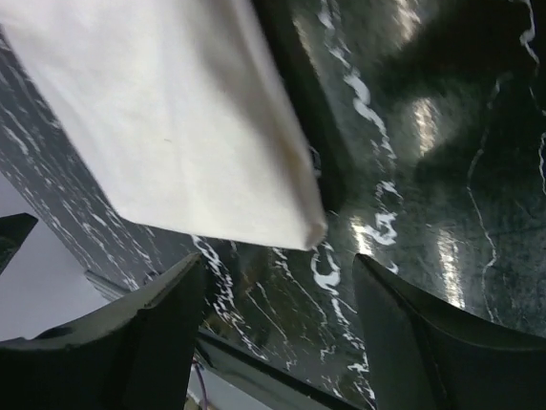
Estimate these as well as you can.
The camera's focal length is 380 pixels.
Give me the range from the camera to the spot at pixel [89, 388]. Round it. 2 inches.
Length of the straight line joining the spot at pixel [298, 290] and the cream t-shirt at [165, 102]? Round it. 6 inches.
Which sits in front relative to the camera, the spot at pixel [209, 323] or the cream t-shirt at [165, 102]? The cream t-shirt at [165, 102].
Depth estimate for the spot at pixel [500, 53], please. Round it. 4 inches.
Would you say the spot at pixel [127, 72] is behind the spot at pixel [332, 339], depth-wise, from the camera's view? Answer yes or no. No.
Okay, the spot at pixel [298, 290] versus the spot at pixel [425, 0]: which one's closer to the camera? The spot at pixel [425, 0].
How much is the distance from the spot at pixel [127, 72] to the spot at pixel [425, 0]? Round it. 6 inches.
